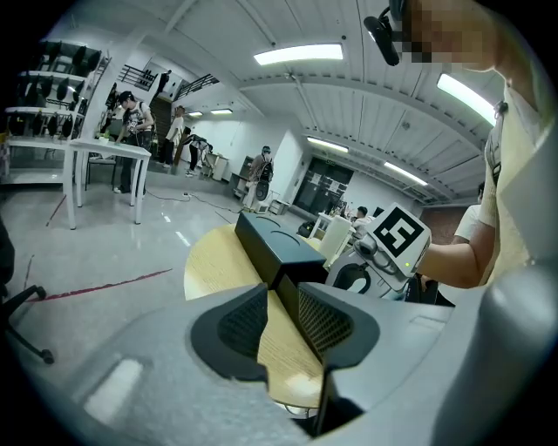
Query: Under 10 centimeters from the camera, the box at (x=270, y=249)?
A) Yes B) No
Result: B
Query: Under 100 centimeters from the camera, pixel (x=186, y=178)?
A) No B) Yes
Result: A
Query: Under 140 centimeters from the camera, pixel (x=294, y=127)?
A) Yes B) No
Result: B
